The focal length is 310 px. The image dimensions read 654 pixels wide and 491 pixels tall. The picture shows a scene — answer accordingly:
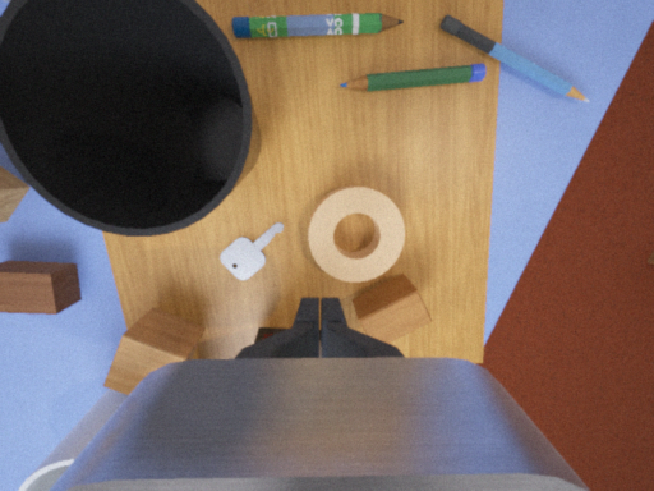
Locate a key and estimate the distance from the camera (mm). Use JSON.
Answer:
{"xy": [248, 253], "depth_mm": 226}

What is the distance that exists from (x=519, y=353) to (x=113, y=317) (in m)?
1.430

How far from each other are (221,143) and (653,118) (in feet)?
4.889

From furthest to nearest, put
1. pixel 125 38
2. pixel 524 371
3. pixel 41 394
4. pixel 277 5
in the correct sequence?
1. pixel 524 371
2. pixel 41 394
3. pixel 277 5
4. pixel 125 38

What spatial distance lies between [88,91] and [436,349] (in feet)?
0.899

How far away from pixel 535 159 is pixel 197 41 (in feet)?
0.745

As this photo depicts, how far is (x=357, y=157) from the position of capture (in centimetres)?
21.7

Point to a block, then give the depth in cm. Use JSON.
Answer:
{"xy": [391, 310], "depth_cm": 20.7}

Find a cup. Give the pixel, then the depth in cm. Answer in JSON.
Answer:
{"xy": [124, 110], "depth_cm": 15.8}

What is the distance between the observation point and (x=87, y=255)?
226mm

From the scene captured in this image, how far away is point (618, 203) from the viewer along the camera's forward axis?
112.4 centimetres

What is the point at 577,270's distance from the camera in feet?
3.869

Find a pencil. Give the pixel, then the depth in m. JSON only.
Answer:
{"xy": [418, 78], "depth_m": 0.198}

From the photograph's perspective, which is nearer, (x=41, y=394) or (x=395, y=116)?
(x=395, y=116)

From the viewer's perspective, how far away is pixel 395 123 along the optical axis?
0.698 feet

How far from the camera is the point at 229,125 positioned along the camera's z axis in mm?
204

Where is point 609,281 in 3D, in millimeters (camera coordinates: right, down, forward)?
(1082, 139, 1198)

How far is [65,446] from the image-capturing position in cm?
18.0

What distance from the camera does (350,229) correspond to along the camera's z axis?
0.229m

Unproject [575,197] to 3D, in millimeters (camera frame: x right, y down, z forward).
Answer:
(879, -170, 1109)

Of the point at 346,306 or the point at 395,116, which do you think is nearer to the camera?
the point at 395,116
